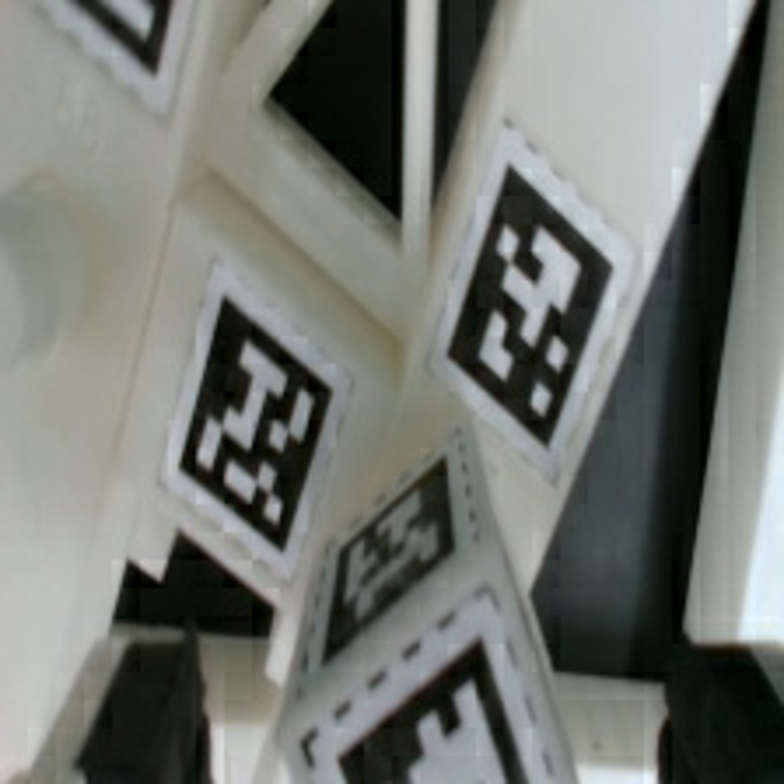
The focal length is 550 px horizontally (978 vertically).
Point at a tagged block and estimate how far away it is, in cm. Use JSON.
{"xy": [421, 659], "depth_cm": 6.5}
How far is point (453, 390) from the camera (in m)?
0.092
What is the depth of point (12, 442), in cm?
9.2
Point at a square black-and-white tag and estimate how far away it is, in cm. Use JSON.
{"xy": [260, 414], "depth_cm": 9.2}
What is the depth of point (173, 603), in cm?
21.0
